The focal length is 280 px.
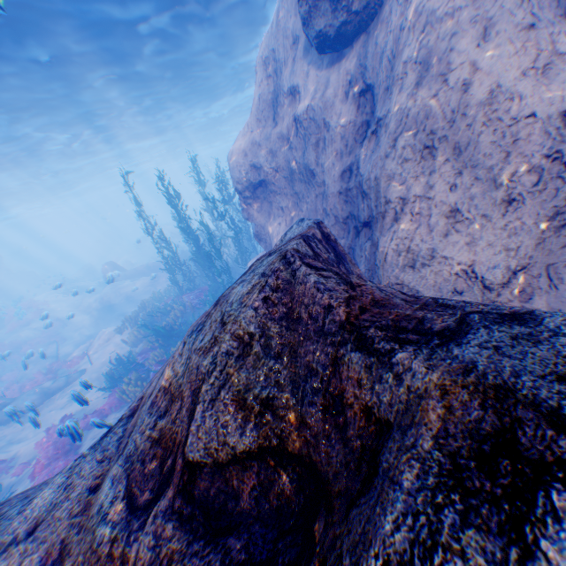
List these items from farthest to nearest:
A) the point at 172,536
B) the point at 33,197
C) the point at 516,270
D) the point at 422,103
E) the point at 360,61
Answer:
1. the point at 33,197
2. the point at 360,61
3. the point at 422,103
4. the point at 516,270
5. the point at 172,536

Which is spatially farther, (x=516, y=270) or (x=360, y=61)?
(x=360, y=61)

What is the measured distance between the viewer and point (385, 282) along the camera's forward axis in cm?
505

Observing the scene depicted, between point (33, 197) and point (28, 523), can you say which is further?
point (33, 197)

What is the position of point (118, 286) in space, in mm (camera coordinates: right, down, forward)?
(-16322, 396, 28156)

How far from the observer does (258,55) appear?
921 centimetres

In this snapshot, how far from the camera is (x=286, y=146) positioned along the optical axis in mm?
8852

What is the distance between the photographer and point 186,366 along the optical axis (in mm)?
2545

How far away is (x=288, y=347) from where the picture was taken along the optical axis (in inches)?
86.6

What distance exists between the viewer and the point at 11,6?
8.05m

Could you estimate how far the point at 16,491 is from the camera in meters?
9.22

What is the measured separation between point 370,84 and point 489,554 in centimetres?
728

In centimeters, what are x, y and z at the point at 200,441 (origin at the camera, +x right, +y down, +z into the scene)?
(-57, 109, 195)

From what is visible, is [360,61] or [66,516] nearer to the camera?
[66,516]

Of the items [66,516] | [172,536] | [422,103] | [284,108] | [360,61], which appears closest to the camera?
[172,536]

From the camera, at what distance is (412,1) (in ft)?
15.6

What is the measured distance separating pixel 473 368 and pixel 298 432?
123cm

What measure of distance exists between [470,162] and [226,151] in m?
79.7

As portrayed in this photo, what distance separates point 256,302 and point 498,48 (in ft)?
16.3

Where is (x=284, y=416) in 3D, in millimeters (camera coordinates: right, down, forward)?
(10, 961, 2029)

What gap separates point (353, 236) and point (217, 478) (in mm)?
5873

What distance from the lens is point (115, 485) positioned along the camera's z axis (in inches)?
88.9

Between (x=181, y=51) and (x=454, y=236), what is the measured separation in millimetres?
16689
